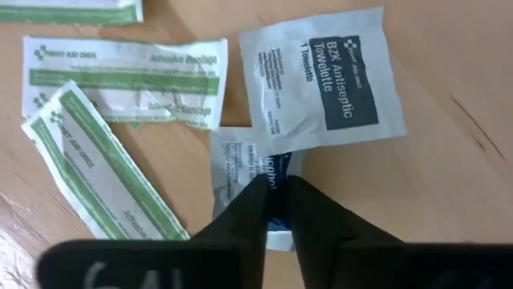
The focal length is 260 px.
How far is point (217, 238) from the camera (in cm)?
5.9
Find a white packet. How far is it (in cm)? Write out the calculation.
Position in the image: (325, 103)
Endpoints: (248, 93), (391, 70)
Size in the image = √((391 − 248)² + (93 − 70)²) = 145 px
Physical size ≈ 4.5 cm
Distance = focal length × physical size ÷ size in the image = 260 × 4.5 ÷ 145 = 8.1 cm
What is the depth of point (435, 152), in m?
0.082
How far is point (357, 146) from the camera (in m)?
0.082
